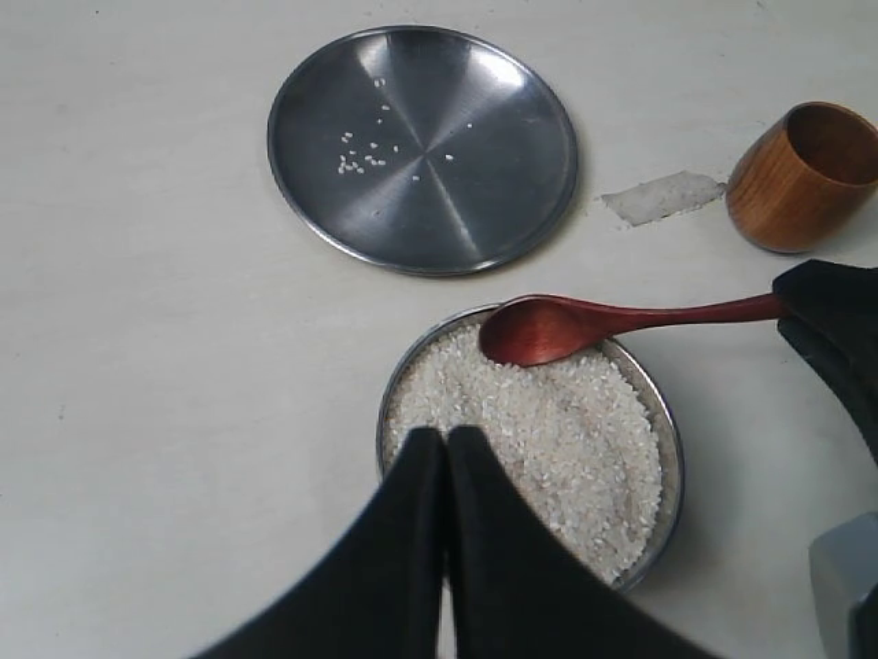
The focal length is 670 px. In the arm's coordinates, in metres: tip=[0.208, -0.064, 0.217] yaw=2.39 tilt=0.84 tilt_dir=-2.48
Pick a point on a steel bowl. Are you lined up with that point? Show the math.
Steel bowl: pixel (635, 374)
Going straight down, the gripper lands at: (356, 581)
Error right in the picture ≈ 0.125 m
Error up in the picture ≈ 0.089 m
Picture right, in the arm's axes = (cos(yaw), sin(yaw)) = (cos(2.39), sin(2.39)) = (-0.731, 0.683)
Picture up, in the arm's axes = (-sin(yaw), cos(yaw)) = (-0.683, -0.731)
Move = error right × picture right + error up × picture up = 0.125 × (-0.731, 0.683) + 0.089 × (-0.683, -0.731) = (-0.152, 0.020) m
Goal = tip + move = (0.208, -0.064) + (-0.152, 0.020) = (0.056, -0.044) m
Distance to move = √((-0.152)² + 0.020²) = 0.153 m
Lined up (within 0.02 m)? 0.153 ≥ 0.02, so no
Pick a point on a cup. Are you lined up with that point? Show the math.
Cup: pixel (810, 172)
Going straight down, the gripper lands at: (356, 581)
Error right in the picture ≈ 0.241 m
Error up in the picture ≈ 0.213 m
Picture right, in the arm's axes = (cos(yaw), sin(yaw)) = (cos(2.39), sin(2.39)) = (-0.731, 0.683)
Picture up, in the arm's axes = (-sin(yaw), cos(yaw)) = (-0.683, -0.731)
Move = error right × picture right + error up × picture up = 0.241 × (-0.731, 0.683) + 0.213 × (-0.683, -0.731) = (-0.322, 0.009) m
Goal = tip + move = (0.208, -0.064) + (-0.322, 0.009) = (-0.114, -0.055) m
Distance to move = √((-0.322)² + 0.009²) = 0.322 m
Lined up (within 0.02 m)? 0.322 ≥ 0.02, so no
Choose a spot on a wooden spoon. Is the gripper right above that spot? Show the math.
Wooden spoon: pixel (535, 330)
Going straight down, the gripper lands at: (356, 581)
Error right in the picture ≈ 0.077 m
Error up in the picture ≈ 0.109 m
Picture right, in the arm's axes = (cos(yaw), sin(yaw)) = (cos(2.39), sin(2.39)) = (-0.731, 0.683)
Picture up, in the arm's axes = (-sin(yaw), cos(yaw)) = (-0.683, -0.731)
Move = error right × picture right + error up × picture up = 0.077 × (-0.731, 0.683) + 0.109 × (-0.683, -0.731) = (-0.131, -0.027) m
Goal = tip + move = (0.208, -0.064) + (-0.131, -0.027) = (0.077, -0.091) m
Distance to move = √((-0.131)² + (-0.027)²) = 0.134 m
Lined up (within 0.02 m)? 0.134 ≥ 0.02, so no
